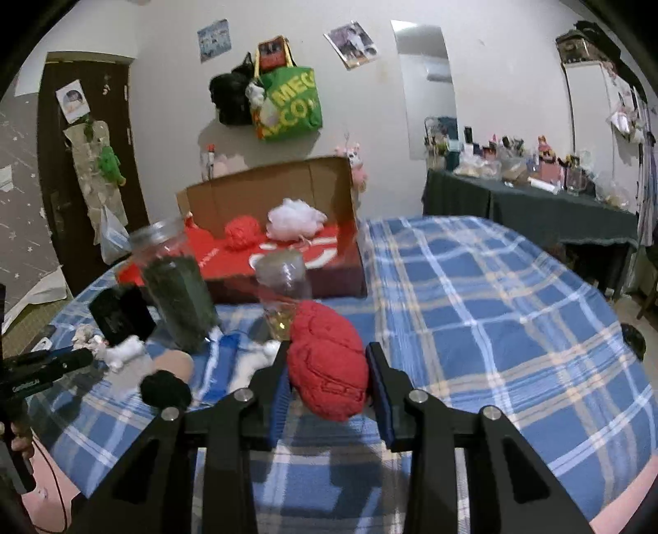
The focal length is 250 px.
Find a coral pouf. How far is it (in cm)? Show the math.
Location: (327, 366)
Endpoints: (287, 356), (368, 367)
Size in the image = √((368 - 287)² + (367 - 356)²) = 82 px
Physical size ≈ 3.4 cm
Distance = focal length × physical size / size in the image = 250 × 3.4 / 82 = 10.4 cm
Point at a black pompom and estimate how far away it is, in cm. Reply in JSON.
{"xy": [163, 390], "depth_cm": 14.3}
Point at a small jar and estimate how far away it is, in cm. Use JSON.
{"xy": [163, 254], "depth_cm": 17.1}
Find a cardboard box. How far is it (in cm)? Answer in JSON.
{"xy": [320, 182], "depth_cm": 44.7}
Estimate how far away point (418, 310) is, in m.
0.237
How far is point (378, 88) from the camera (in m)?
0.995
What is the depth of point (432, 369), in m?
0.168
